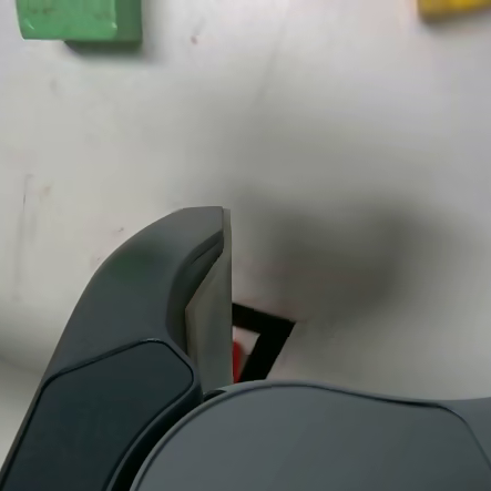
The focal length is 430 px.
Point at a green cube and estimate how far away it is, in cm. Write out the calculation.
Pixel: (113, 21)
Edge pixels: (19, 21), (141, 21)
Size in pixels = 141 - 19 = 122 px
Actual size: about 5.3 cm
Depth = focal length * actual size / size in pixels = 430 * 5.3 / 122 = 18.7 cm
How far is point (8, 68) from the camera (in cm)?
21.9
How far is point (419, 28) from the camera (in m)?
0.193
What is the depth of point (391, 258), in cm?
24.8
